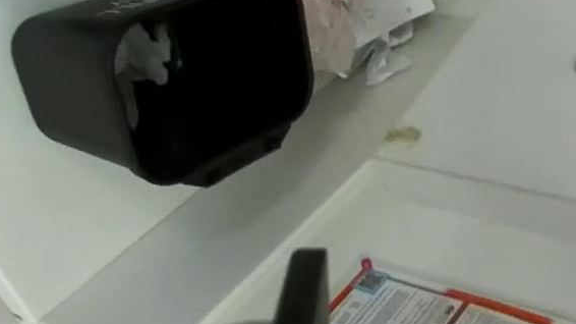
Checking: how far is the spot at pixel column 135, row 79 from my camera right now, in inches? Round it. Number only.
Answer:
29
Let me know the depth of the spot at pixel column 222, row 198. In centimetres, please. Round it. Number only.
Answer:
80
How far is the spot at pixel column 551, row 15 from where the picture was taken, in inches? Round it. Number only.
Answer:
10
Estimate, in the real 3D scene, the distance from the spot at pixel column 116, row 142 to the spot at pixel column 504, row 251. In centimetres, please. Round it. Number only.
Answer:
32
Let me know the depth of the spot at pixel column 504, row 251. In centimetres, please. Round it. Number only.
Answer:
61
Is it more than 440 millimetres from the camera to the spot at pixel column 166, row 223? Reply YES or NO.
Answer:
YES
